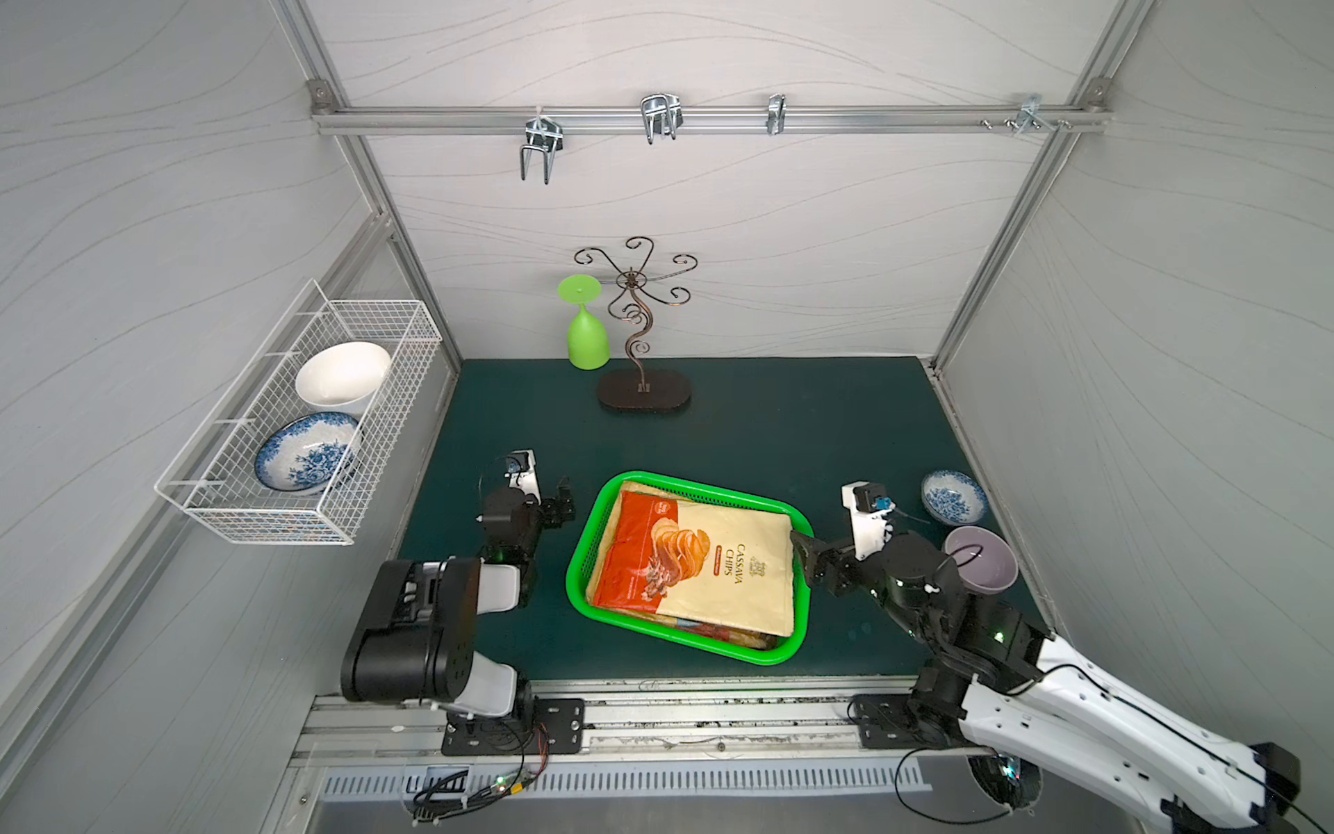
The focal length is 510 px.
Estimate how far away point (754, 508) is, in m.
0.898
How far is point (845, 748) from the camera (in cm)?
74.2
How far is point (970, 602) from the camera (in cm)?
55.6
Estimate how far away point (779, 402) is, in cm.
118.6
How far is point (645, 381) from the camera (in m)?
1.158
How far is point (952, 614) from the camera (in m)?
0.545
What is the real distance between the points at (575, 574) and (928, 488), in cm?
67.8
